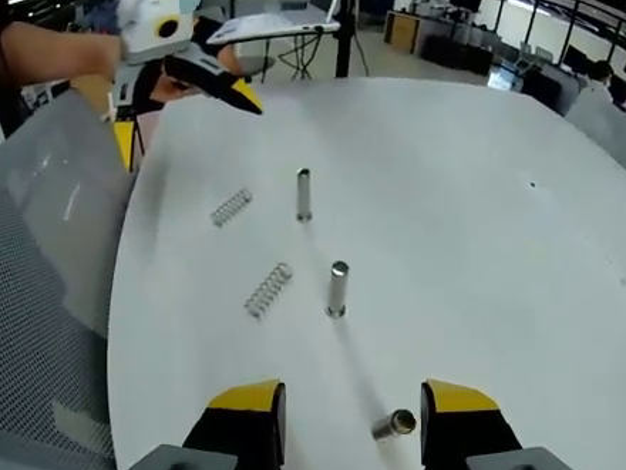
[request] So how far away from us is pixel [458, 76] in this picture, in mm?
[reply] ~3746 millimetres.
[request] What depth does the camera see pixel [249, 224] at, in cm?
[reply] ~31.3 centimetres.
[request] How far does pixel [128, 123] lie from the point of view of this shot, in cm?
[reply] ~23.3 centimetres.
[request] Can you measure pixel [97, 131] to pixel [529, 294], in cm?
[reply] ~58.1 centimetres.
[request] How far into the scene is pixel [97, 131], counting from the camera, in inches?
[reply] ~13.2 inches.
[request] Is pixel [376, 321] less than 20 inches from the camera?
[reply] Yes.
